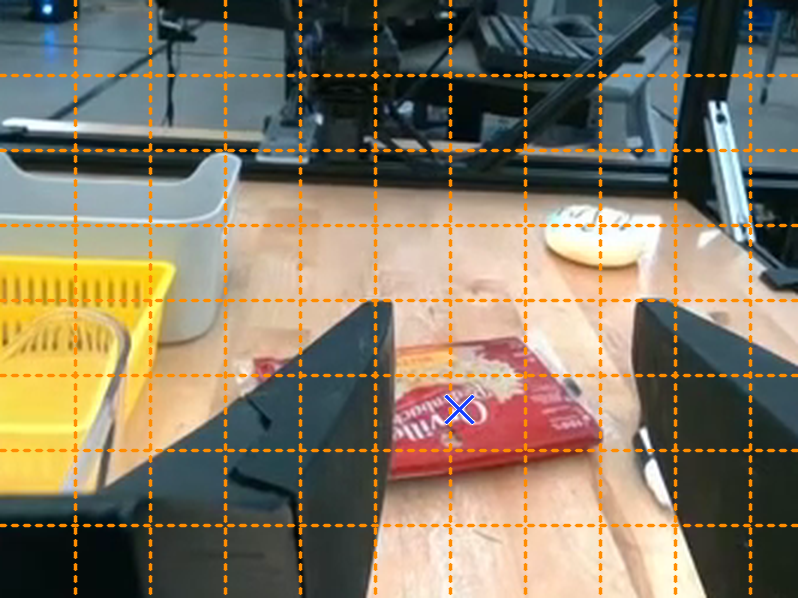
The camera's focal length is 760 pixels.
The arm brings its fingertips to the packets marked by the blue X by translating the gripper 0 cm left, 17 cm down and 22 cm forward.
